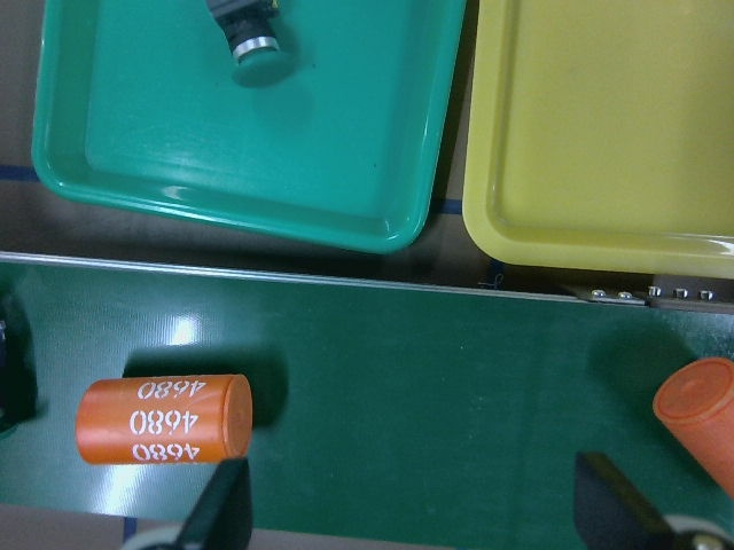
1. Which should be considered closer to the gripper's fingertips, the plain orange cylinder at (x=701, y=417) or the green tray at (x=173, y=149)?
the plain orange cylinder
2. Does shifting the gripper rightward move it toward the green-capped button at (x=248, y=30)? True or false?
false
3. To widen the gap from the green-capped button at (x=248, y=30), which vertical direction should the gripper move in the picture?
down
